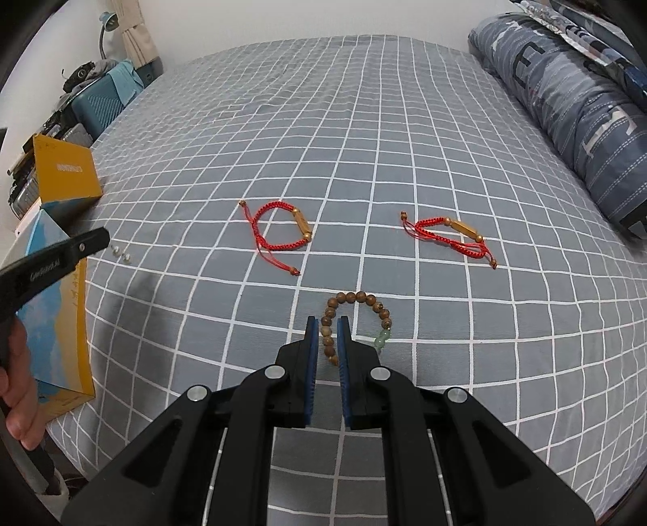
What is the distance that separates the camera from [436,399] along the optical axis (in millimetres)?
66

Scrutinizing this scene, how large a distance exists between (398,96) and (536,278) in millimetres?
460

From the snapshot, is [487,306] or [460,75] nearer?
[487,306]

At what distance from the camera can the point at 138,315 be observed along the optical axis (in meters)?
0.195

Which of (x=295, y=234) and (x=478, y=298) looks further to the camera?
(x=295, y=234)

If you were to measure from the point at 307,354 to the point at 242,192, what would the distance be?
0.248 metres

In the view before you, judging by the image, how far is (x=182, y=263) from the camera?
22.6cm

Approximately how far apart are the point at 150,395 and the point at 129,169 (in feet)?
1.516

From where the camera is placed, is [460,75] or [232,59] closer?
[460,75]

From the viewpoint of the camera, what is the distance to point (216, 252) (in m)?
0.231

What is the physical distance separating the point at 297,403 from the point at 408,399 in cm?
3.2

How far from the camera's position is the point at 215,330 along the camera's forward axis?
0.186 metres

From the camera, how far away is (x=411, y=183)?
27.4cm

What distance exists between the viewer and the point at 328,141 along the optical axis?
336mm

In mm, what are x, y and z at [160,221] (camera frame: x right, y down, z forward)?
(-219, -54, 264)

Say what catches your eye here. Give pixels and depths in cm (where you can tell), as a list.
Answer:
- yellow carton (65, 174)
- pale green bead (385, 334): 18.0 cm

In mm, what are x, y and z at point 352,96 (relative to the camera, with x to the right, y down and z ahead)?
(48, -356, 442)

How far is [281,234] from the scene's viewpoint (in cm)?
23.8
